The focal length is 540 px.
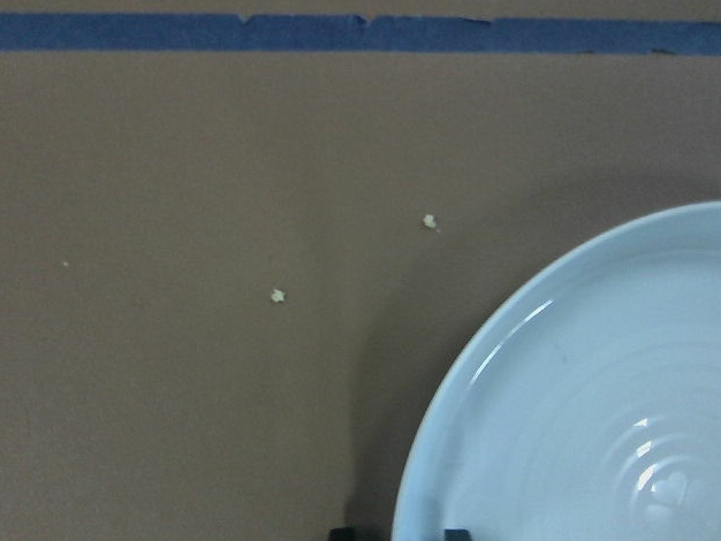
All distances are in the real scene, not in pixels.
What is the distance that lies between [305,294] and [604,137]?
0.10 metres

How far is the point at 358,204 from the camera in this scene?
0.15 m

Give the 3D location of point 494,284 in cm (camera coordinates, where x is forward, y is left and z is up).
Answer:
(15.8, -4.0, -0.4)

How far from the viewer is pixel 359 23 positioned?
0.487 feet

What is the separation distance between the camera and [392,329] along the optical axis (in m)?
0.16

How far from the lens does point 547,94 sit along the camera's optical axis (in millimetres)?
156

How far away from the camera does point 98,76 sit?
0.14 metres

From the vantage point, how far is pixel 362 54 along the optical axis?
0.15 meters

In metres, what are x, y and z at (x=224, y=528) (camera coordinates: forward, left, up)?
(0.155, 0.039, -0.075)

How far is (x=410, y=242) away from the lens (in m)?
0.15

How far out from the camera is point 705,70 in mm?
161

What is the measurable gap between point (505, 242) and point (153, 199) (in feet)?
0.33

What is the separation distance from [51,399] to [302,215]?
8.5cm

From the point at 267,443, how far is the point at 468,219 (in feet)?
0.29

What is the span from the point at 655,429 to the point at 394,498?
8.0cm

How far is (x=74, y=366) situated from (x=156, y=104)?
0.07 meters

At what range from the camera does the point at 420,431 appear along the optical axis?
0.15 m

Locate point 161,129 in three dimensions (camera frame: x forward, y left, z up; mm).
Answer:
(145, 53, 38)
